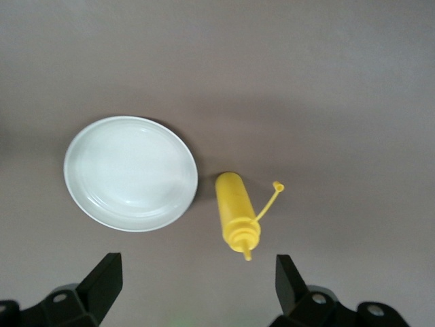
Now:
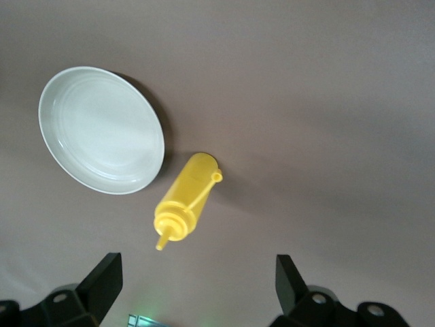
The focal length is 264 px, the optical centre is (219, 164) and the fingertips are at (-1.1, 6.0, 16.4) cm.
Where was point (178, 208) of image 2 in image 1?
[245, 222]
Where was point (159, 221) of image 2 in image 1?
[233, 238]
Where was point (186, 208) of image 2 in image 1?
[253, 221]
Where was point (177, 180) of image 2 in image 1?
[222, 201]
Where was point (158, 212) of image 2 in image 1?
[229, 230]
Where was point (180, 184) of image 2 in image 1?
[230, 202]
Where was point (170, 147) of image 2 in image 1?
[199, 173]
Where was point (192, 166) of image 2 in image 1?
[226, 185]
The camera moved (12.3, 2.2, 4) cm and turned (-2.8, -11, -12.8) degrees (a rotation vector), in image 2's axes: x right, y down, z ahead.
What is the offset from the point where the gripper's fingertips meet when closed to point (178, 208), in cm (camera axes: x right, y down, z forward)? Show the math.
Match in image 1: (245, 222)
Lens distortion: small
Without the rotation = (245, 222) rotated by (2.8, 11, 12.8) degrees = (284, 221)
Disparity in x = 284 - 178 = 106 px
Pixels from centre = 284 - 219 = 65 px
Depth = (focal length * move right - pixels from centre * move ahead) / disparity = (264 * 12.3 - 65 * 4) / 106 = (3247.2 - 260) / 106 = 2987.2 / 106 = 28.2 cm
Right of the camera = (x - centre x) * depth / focal length = (178 - 219) * 28.2 / 264 = -4.4 cm
Down from the camera = (y - centre y) * depth / focal length = (208 - 164) * 28.2 / 264 = 4.7 cm
From the fingertips = (right, down, depth) - fingertips = (-4.4, 4.7, 28.2) - (-1.1, 6.0, 16.4) = (-3.3, -1.3, 11.8) cm
Would closing now pinch that exact spot? no
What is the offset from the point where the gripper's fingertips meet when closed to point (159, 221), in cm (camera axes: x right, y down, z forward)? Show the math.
Match in image 1: (233, 238)
Lens distortion: small
Without the rotation = (233, 238) rotated by (2.8, 11, 12.8) degrees = (268, 233)
Disparity in x = 268 - 159 = 109 px
Pixels from centre = 268 - 219 = 49 px
Depth = (focal length * move right - pixels from centre * move ahead) / disparity = (264 * 12.3 - 49 * 4) / 109 = (3247.2 - 196) / 109 = 3051.2 / 109 = 28.0 cm
Right of the camera = (x - centre x) * depth / focal length = (159 - 219) * 28.0 / 264 = -6.4 cm
Down from the camera = (y - centre y) * depth / focal length = (221 - 164) * 28.0 / 264 = 6.0 cm
From the fingertips = (right, down, depth) - fingertips = (-6.4, 6.0, 28.0) - (-1.1, 6.0, 16.4) = (-5.3, 0.0, 11.6) cm
Would closing now pinch that exact spot? no
